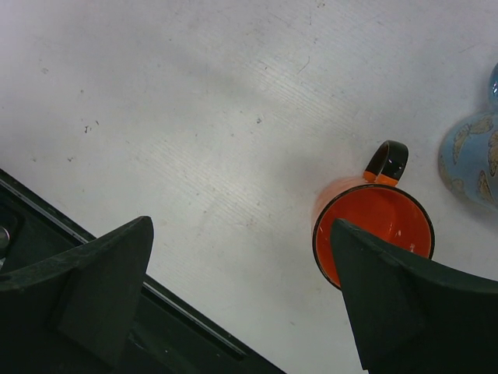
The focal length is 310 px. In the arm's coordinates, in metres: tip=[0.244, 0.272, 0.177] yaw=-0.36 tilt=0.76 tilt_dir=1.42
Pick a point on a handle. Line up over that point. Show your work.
Handle: at (384, 169)
Spot straight below the gripper: (275, 184)
Offset right in the picture: about 0.089 m
Offset up in the picture: about 0.022 m
Picture right, in the arm's axes = (cos(yaw), sin(yaw)) = (cos(-0.36), sin(-0.36)) = (0.936, -0.352)
Picture up, in the arm's axes = (-sin(yaw), cos(yaw)) = (0.352, 0.936)
Move = offset right * picture right + offset up * picture up = 0.089 * (0.936, -0.352) + 0.022 * (0.352, 0.936) = (0.091, -0.011) m
Target = tip + move = (0.244, 0.272) + (0.091, -0.011) = (0.335, 0.261) m
Length of the move = sqrt(0.091^2 + (-0.011)^2) = 0.092 m
Lined up already (within 0.02 m)? 0.092 >= 0.02, so no
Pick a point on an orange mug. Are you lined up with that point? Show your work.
Orange mug: at (370, 202)
Spot straight below the gripper: (275, 184)
Offset right in the picture: about 0.095 m
Offset up in the picture: about -0.014 m
Picture right, in the arm's axes = (cos(yaw), sin(yaw)) = (cos(-0.36), sin(-0.36)) = (0.936, -0.352)
Picture up, in the arm's axes = (-sin(yaw), cos(yaw)) = (0.352, 0.936)
Move = offset right * picture right + offset up * picture up = 0.095 * (0.936, -0.352) + (-0.014) * (0.352, 0.936) = (0.084, -0.047) m
Target = tip + move = (0.244, 0.272) + (0.084, -0.047) = (0.328, 0.225) m
Length of the move = sqrt(0.084^2 + (-0.047)^2) = 0.096 m
Lined up (within 0.02 m)? 0.096 >= 0.02, so no
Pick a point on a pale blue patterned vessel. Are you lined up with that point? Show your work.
Pale blue patterned vessel: at (469, 147)
Spot straight below the gripper: (275, 184)
Offset right in the picture: about 0.155 m
Offset up in the picture: about 0.039 m
Picture right, in the arm's axes = (cos(yaw), sin(yaw)) = (cos(-0.36), sin(-0.36)) = (0.936, -0.352)
Picture up, in the arm's axes = (-sin(yaw), cos(yaw)) = (0.352, 0.936)
Move = offset right * picture right + offset up * picture up = 0.155 * (0.936, -0.352) + 0.039 * (0.352, 0.936) = (0.159, -0.018) m
Target = tip + move = (0.244, 0.272) + (0.159, -0.018) = (0.403, 0.254) m
Length of the move = sqrt(0.159^2 + (-0.018)^2) = 0.160 m
Lined up (within 0.02 m)? 0.160 >= 0.02, so no
